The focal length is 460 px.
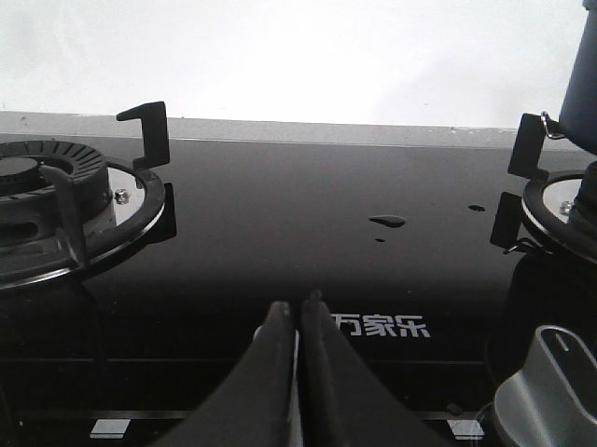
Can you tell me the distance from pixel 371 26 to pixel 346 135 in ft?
0.406

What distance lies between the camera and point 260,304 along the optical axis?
0.235 m

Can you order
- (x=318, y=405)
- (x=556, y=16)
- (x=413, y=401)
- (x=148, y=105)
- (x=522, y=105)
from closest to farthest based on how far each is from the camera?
1. (x=318, y=405)
2. (x=413, y=401)
3. (x=148, y=105)
4. (x=556, y=16)
5. (x=522, y=105)

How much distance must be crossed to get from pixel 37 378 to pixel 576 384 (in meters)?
0.212

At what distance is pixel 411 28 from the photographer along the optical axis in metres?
0.512

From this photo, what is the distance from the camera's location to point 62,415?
17.3cm

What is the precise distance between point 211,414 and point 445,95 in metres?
0.544

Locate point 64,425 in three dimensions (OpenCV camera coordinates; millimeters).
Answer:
(-86, 82, 169)

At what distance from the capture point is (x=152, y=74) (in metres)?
0.520

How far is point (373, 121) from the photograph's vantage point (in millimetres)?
556

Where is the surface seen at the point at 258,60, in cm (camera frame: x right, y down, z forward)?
(-4.6, -16.2, 51.9)

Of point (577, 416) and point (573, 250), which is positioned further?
point (573, 250)

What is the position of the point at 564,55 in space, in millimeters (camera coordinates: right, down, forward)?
(307, -171, 534)

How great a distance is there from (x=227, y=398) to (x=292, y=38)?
49.3cm

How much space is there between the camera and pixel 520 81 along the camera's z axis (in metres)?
0.546

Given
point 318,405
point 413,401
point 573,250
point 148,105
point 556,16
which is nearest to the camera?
point 318,405

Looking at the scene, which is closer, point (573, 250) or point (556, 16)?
point (573, 250)

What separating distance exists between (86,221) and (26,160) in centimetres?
5.4

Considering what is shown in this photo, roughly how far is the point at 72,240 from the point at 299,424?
20.0 cm

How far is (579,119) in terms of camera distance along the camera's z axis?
28.0 cm

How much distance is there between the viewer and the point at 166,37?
50.3 cm

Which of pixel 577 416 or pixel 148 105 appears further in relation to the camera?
pixel 148 105

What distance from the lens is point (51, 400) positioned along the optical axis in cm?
17.9
